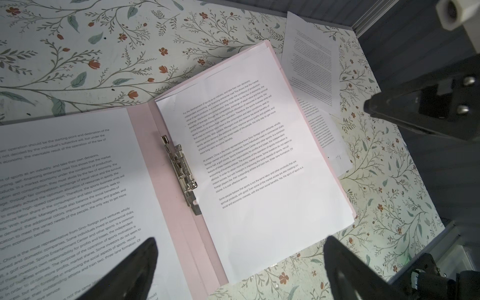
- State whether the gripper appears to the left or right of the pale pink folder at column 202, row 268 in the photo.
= right
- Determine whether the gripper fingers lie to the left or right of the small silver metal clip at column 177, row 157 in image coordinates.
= right
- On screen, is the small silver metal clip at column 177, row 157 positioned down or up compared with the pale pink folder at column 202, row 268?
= up
